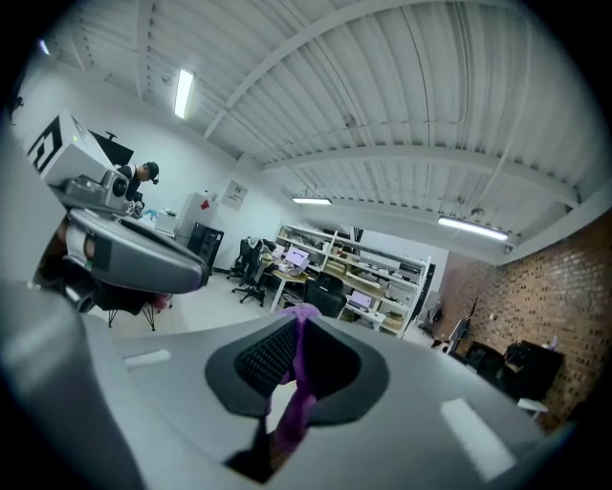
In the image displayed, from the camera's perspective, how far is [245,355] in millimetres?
51
